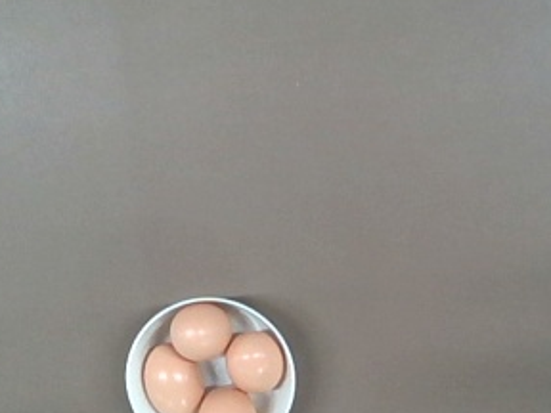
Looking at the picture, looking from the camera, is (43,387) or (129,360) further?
(43,387)

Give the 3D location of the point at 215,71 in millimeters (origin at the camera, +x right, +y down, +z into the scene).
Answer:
(-43, -96, 538)

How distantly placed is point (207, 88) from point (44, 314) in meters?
0.210

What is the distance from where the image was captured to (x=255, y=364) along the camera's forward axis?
1.660 ft

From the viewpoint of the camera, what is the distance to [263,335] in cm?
51.6

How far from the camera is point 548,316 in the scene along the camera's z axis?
1.793 ft

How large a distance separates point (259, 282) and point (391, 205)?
0.113 m

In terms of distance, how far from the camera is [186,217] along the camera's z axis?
0.549 meters

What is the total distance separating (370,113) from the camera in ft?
1.763

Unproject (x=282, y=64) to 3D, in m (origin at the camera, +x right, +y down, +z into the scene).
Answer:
(0.005, -0.101, 0.536)

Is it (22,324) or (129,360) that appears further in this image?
(22,324)

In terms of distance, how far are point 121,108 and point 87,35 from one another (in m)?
0.057

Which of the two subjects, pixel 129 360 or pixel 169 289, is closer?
pixel 129 360

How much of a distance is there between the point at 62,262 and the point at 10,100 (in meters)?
0.125

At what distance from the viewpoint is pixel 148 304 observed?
556 millimetres

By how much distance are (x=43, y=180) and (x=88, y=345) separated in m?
0.129

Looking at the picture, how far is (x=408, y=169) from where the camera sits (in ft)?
1.772

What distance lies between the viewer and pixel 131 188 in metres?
0.548

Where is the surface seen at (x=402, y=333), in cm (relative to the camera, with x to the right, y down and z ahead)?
(9.5, 9.6, 55.2)

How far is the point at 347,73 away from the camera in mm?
535

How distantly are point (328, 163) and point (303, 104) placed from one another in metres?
0.046
